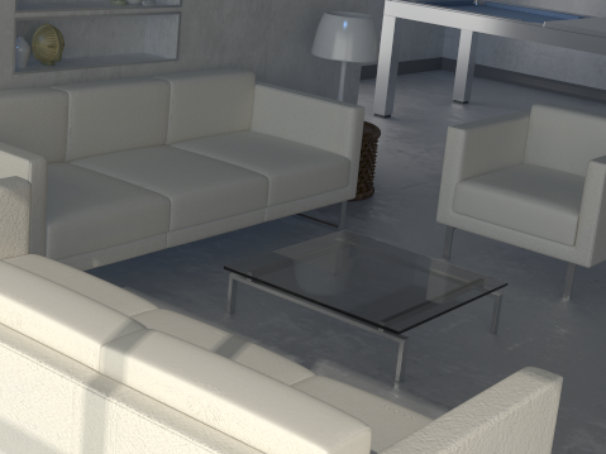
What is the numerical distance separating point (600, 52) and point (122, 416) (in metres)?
5.30

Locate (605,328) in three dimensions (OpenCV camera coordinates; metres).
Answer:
(1.18, 0.39, 4.36)

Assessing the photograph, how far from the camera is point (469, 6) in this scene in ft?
26.6

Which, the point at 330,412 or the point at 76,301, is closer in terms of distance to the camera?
the point at 330,412

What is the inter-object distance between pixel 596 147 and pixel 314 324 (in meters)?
1.74

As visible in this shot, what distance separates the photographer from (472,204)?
481 cm

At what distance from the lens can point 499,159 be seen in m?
5.11

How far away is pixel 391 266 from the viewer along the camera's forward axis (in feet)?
13.9

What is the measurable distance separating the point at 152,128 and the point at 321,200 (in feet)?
2.67

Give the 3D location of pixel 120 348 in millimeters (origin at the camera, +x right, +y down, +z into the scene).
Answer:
(-355, 236, 2217)

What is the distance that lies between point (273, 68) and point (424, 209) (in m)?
1.07

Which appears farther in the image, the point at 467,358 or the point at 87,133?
the point at 87,133

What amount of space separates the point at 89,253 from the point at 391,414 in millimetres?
1698

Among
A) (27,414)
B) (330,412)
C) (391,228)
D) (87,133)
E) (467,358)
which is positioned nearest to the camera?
(330,412)

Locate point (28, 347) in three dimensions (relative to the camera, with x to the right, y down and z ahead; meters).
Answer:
(-0.56, 0.24, 2.32)

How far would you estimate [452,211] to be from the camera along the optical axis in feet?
16.1

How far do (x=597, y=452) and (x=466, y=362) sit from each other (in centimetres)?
66

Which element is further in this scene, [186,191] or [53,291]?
[186,191]

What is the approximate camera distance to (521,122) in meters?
5.20

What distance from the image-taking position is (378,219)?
5479 mm

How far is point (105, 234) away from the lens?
4013 mm

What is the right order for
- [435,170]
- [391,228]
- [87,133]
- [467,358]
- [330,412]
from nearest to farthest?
[330,412] → [467,358] → [87,133] → [391,228] → [435,170]

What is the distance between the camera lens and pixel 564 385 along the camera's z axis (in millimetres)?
3816
